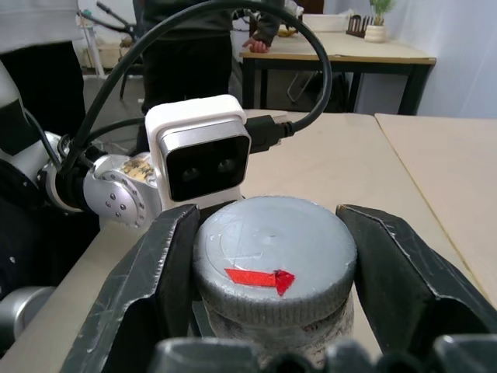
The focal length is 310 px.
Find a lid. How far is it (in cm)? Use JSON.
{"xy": [273, 256], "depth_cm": 8.1}
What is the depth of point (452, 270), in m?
0.063
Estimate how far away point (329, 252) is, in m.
0.082
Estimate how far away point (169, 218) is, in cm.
8.3
